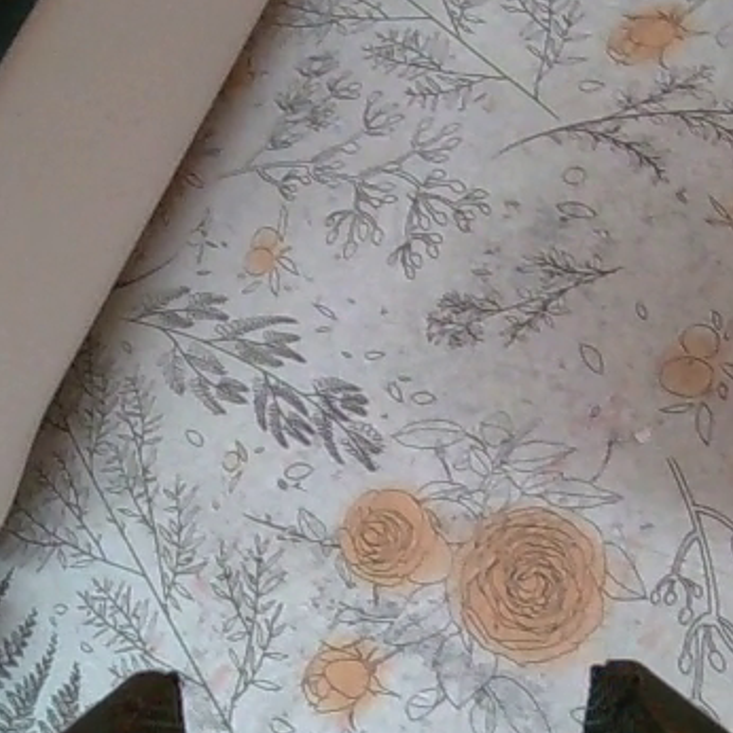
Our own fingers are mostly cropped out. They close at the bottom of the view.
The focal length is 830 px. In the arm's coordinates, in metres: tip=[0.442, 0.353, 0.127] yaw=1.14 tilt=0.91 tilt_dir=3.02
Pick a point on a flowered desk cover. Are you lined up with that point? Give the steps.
Flowered desk cover: at (573, 316)
Where the gripper would land, going straight down: (558, 729)
Offset right in the picture ≈ 0.014 m
Offset up in the picture ≈ 0.106 m
Picture right, in the arm's axes = (cos(yaw), sin(yaw)) = (cos(1.14), sin(1.14)) = (0.418, 0.909)
Picture up, in the arm's axes = (-sin(yaw), cos(yaw)) = (-0.909, 0.418)
Move = offset right × picture right + offset up × picture up = 0.014 × (0.418, 0.909) + 0.106 × (-0.909, 0.418) = (-0.091, 0.057) m
Goal = tip + move = (0.442, 0.353) + (-0.091, 0.057) = (0.351, 0.410) m
Distance to move = √((-0.091)² + 0.057²) = 0.107 m
Lined up (within 0.02 m)? 0.107 ≥ 0.02, so no
